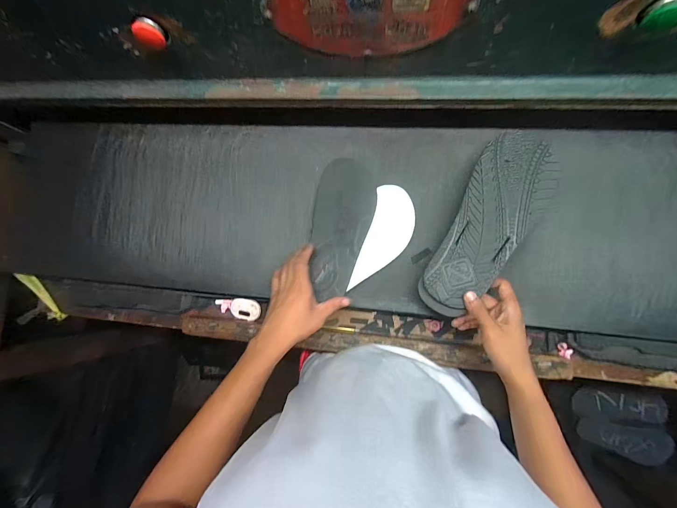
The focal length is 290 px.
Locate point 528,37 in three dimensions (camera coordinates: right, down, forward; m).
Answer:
(0.223, -0.254, 0.335)

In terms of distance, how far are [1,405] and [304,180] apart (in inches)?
48.08

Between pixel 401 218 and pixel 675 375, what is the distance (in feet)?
1.70

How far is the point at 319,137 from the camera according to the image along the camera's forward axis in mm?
529

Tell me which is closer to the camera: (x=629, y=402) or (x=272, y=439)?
(x=272, y=439)

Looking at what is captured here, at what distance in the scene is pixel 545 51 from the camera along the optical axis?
34.8cm

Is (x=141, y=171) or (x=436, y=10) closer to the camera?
(x=436, y=10)

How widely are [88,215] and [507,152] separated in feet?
2.59

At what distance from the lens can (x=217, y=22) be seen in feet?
1.16

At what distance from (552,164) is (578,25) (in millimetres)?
163

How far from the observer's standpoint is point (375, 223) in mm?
500

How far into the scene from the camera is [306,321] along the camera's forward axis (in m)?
0.43

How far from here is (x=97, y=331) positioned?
111.8cm

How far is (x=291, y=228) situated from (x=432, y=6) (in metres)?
0.37

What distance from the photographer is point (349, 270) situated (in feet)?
1.58

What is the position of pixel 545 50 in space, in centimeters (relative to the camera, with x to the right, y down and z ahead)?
(25.1, -24.7, 34.7)

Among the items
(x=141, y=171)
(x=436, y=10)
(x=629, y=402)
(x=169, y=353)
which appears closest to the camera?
(x=436, y=10)

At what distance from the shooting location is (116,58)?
17.27 inches

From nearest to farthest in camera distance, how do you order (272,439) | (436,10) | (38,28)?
(272,439) → (436,10) → (38,28)

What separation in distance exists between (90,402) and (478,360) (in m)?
1.42

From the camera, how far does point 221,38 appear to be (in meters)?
0.38

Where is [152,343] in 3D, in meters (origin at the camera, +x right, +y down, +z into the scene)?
(-0.892, 0.432, 1.374)

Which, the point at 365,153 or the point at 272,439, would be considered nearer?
the point at 272,439
